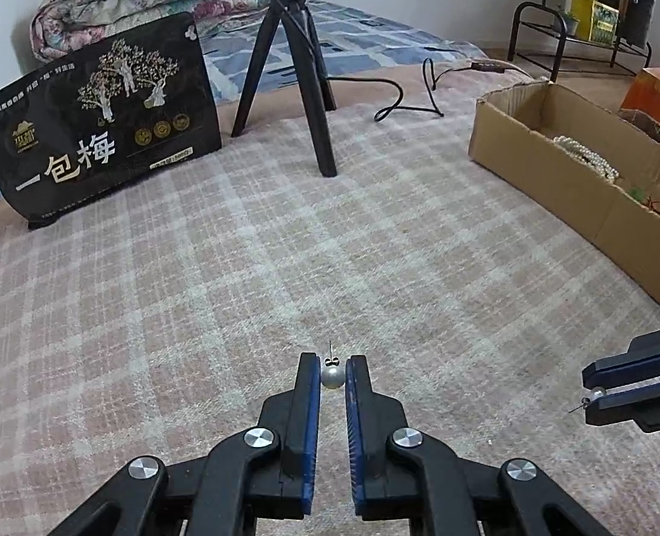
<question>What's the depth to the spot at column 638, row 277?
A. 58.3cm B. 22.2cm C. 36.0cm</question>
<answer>B. 22.2cm</answer>
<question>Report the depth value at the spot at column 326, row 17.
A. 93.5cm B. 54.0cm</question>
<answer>A. 93.5cm</answer>
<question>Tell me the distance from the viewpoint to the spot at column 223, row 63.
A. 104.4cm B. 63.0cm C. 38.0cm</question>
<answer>B. 63.0cm</answer>
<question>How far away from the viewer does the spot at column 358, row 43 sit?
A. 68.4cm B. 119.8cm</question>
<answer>A. 68.4cm</answer>
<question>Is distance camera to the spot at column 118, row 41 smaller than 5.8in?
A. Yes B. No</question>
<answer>B. No</answer>
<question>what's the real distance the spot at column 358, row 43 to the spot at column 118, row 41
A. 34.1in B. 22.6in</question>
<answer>B. 22.6in</answer>
